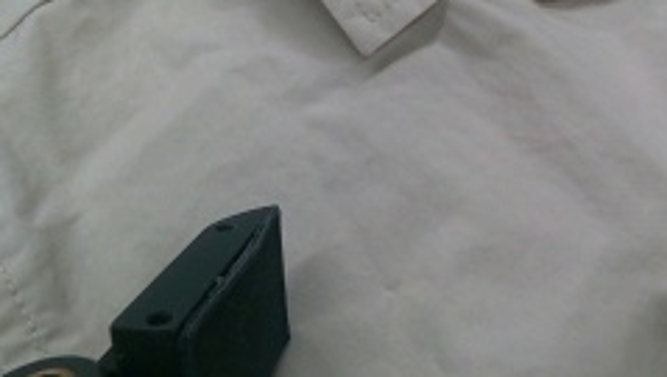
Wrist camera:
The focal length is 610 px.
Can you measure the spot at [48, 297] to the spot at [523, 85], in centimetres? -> approximately 9.3 centimetres
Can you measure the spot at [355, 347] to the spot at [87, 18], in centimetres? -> approximately 9.5 centimetres
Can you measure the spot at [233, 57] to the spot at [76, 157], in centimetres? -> approximately 3.7 centimetres
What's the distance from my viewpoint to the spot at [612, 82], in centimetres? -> approximately 11.6 centimetres
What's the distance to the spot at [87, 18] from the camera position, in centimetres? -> approximately 14.2 centimetres
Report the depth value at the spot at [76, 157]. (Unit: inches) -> approximately 4.9 inches
